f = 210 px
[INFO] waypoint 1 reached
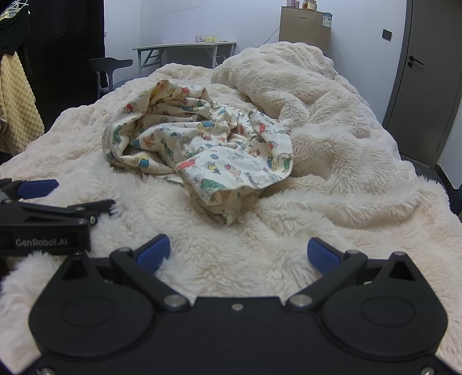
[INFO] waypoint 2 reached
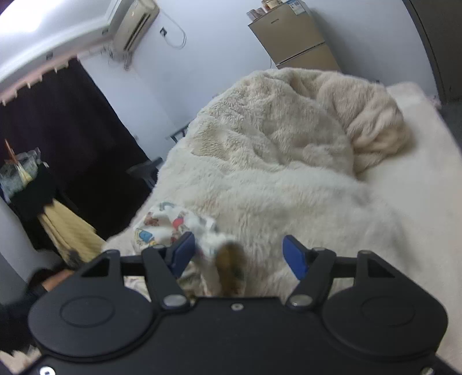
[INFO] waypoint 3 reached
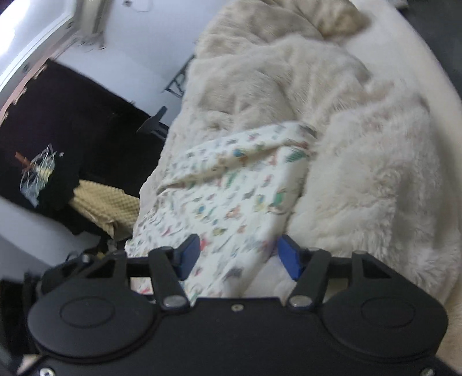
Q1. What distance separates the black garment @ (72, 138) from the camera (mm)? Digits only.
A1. 1641

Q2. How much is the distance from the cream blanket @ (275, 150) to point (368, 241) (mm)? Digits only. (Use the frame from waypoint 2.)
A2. 252

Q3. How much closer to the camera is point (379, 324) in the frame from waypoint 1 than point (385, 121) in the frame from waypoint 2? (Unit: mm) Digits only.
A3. 338

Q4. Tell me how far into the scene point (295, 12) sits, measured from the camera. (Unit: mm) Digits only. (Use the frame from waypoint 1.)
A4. 1091

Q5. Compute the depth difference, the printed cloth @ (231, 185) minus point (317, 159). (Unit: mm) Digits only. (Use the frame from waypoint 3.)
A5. 80

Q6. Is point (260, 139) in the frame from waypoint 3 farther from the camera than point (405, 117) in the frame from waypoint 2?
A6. nope

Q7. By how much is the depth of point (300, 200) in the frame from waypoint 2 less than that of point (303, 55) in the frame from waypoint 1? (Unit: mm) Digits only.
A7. 321

